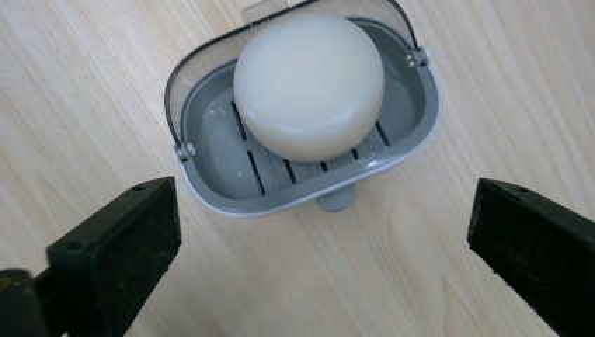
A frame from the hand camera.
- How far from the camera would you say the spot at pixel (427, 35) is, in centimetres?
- It's 19.1 cm away.
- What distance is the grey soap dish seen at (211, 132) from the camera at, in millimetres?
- The camera is 167 mm from the grey soap dish seen at (211, 132).
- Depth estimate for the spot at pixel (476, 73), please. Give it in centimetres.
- The camera is 19.5 cm from the spot at pixel (476, 73).
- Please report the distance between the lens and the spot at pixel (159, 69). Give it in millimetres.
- That's 190 mm.
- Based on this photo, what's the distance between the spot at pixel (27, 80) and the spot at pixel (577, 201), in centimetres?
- 37.0 cm
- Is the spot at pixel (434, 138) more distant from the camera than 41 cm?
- no
